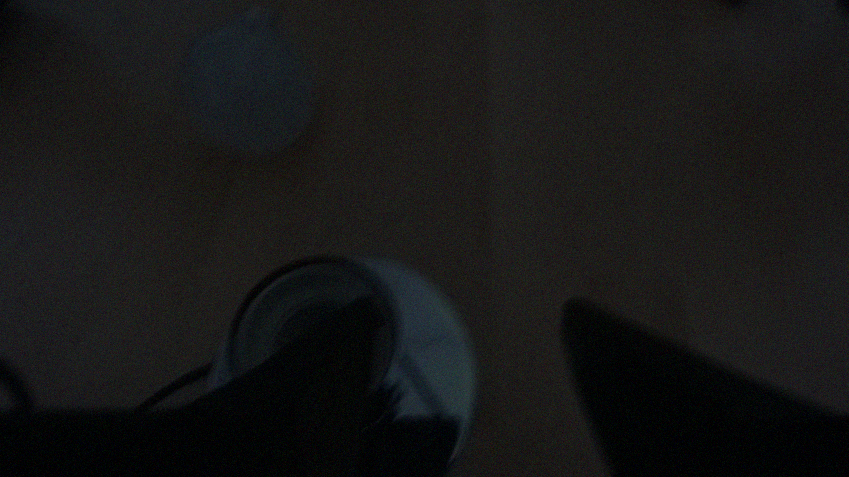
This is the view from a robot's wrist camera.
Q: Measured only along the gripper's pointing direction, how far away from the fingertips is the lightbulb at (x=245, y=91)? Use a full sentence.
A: To be level with the lightbulb at (x=245, y=91), the gripper must still advance 10.8 cm.
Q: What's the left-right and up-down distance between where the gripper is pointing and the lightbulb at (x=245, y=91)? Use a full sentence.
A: To line the gripper up with the lightbulb at (x=245, y=91), it should move 9.3 cm left and 5.4 cm up.
